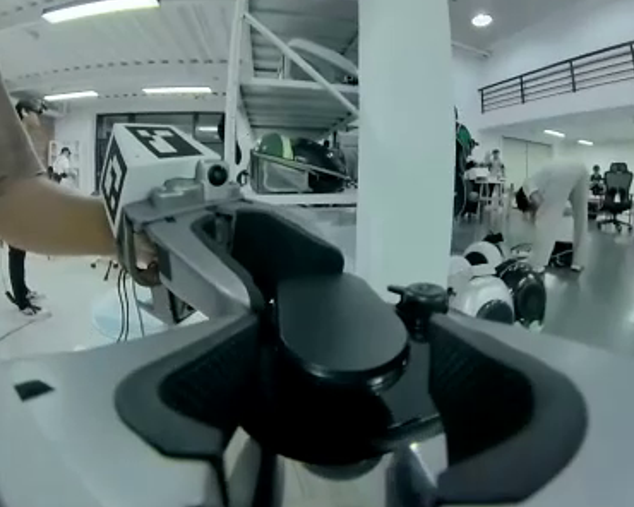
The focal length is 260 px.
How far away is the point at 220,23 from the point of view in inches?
84.57

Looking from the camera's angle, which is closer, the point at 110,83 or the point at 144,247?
the point at 144,247

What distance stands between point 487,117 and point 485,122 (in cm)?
15.6

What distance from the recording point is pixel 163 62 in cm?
304.2

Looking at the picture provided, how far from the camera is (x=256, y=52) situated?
1217mm

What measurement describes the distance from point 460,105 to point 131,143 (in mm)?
7525

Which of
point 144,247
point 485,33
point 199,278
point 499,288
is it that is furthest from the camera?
point 485,33

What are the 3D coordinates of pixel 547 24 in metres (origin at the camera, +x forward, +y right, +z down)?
(3.015, 5.343, -4.885)

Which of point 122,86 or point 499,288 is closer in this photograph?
point 499,288

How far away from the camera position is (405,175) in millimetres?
693

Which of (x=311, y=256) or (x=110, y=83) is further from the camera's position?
(x=110, y=83)

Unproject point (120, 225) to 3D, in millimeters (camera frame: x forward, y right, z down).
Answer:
(159, -137, -13)

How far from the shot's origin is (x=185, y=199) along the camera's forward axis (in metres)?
0.175

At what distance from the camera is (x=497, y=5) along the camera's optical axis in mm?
3270

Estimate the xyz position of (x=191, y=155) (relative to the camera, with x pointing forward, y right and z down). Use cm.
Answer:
(18.7, -10.3, -7.5)

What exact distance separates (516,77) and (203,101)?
289.81 inches

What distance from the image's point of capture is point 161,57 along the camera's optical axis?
9.394ft

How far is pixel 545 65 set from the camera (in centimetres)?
353.3

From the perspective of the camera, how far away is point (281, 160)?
2.903ft

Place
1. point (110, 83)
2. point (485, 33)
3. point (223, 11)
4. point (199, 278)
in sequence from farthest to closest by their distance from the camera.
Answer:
point (485, 33)
point (110, 83)
point (223, 11)
point (199, 278)

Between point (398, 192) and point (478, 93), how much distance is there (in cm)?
752.5

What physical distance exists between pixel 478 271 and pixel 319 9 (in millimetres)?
1325

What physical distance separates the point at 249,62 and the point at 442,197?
4.709 feet
